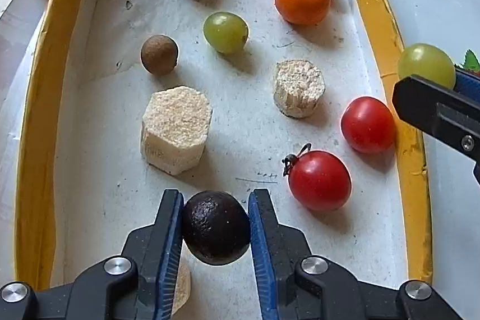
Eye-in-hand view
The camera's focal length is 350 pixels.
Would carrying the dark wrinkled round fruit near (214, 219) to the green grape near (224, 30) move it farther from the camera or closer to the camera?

farther

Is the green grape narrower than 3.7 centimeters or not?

yes

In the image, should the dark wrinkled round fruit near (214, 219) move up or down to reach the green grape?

up

